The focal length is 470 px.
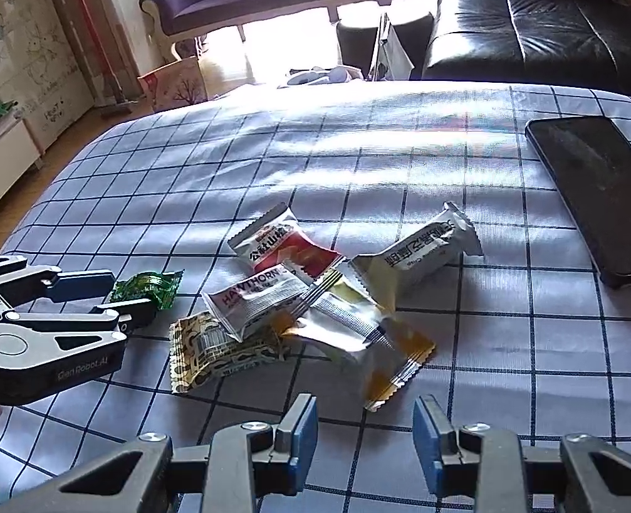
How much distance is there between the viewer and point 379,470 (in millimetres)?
194

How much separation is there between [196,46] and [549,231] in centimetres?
296.7

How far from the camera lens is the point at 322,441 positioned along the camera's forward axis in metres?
0.210

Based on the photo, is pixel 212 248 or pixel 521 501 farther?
pixel 212 248

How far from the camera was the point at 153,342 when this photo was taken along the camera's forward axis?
0.279 m

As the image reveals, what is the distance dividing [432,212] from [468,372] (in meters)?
0.119

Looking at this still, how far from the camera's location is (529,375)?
207mm

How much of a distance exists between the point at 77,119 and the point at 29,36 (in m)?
0.636

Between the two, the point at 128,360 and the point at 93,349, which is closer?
the point at 93,349

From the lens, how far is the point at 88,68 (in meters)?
2.454

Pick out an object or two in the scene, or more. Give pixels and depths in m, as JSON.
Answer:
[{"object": "black phone", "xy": [613, 198], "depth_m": 0.258}]

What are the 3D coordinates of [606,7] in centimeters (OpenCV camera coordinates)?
(96.8, -90.0, 121.9)

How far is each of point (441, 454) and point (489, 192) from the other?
0.246m

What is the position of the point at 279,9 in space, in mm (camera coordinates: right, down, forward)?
(-228, -1354, 2311)

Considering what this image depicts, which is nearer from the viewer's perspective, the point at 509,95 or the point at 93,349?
the point at 93,349

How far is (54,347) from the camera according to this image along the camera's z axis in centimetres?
18.6

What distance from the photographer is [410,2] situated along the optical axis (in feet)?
7.182

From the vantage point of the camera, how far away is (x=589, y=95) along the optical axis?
0.362 m
